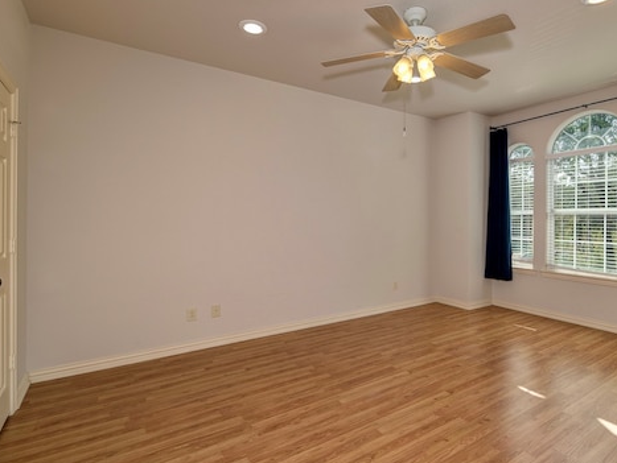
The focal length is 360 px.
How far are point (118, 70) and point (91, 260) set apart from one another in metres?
1.71

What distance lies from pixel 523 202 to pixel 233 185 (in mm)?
3992

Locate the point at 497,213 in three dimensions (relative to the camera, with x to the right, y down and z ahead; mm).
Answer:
(2738, -270, 4875)

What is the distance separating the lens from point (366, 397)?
2.71 meters

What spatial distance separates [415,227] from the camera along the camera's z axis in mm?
5353

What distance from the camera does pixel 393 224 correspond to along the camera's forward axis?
5.14 meters

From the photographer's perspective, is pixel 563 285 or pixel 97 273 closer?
pixel 97 273

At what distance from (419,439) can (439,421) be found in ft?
0.85

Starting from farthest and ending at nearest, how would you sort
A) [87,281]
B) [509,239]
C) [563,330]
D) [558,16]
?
[509,239], [563,330], [87,281], [558,16]

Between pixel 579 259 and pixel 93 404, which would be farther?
pixel 579 259

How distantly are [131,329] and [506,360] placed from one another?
3488 mm

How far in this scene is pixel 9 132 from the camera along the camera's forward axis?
102 inches

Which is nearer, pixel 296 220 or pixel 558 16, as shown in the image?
pixel 558 16

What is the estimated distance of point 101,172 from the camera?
340 cm

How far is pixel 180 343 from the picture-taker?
3.75 m

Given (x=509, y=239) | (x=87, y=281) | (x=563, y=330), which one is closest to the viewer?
(x=87, y=281)

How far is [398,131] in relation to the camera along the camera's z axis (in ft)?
16.8

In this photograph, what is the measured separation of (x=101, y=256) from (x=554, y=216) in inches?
207

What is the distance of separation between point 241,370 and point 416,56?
2933mm

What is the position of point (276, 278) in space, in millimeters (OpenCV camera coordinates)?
(-333, 540, 4247)

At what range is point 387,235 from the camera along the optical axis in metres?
5.08

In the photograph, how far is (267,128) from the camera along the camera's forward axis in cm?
413

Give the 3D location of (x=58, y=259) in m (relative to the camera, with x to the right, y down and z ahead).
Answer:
(-2.04, 0.22, 3.28)
